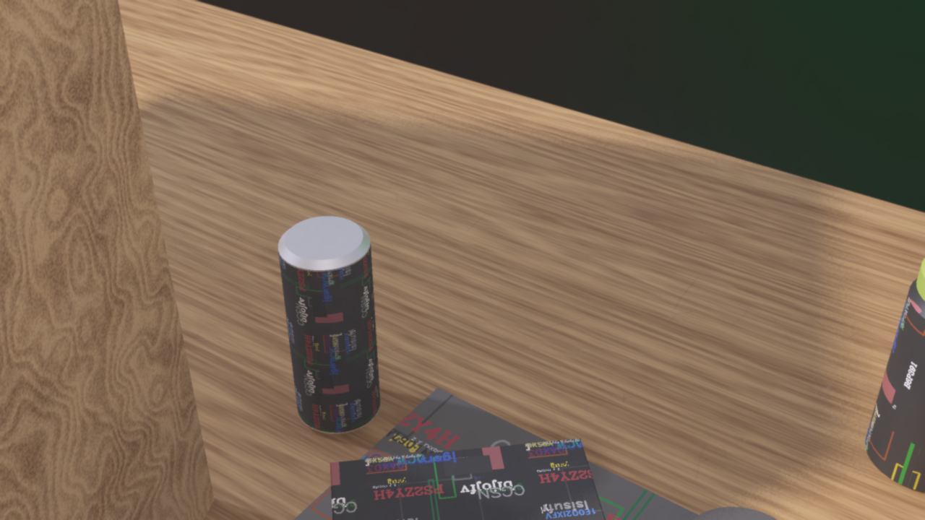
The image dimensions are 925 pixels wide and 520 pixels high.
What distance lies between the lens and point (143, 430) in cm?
53.9

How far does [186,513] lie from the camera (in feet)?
1.98

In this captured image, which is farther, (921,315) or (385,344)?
(385,344)

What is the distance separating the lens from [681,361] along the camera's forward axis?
743mm

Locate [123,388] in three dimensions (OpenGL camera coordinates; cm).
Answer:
(-15.9, -6.1, -51.4)

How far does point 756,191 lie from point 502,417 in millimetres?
352

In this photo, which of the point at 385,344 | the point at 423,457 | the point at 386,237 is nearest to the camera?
the point at 423,457

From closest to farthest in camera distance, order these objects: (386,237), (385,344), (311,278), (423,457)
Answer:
(423,457) < (311,278) < (385,344) < (386,237)

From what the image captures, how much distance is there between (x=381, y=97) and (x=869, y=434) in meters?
0.58

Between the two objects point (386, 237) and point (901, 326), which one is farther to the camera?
point (386, 237)

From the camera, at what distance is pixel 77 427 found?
47.7cm

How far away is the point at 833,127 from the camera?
2.48 meters

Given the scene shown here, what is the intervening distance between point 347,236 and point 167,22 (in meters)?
0.69

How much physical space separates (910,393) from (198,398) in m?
0.44

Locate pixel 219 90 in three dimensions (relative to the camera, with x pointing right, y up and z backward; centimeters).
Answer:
(-23.9, 16.7, -107.6)

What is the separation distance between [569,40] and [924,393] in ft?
7.75

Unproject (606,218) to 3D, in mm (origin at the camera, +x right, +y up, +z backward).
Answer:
(117, 34, -888)

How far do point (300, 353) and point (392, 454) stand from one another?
0.279 feet

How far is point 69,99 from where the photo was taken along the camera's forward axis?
1.432 ft

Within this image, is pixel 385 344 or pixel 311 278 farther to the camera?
pixel 385 344

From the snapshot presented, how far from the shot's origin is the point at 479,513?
536 mm

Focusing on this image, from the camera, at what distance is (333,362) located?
0.65 meters

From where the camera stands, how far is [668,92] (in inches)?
103.37
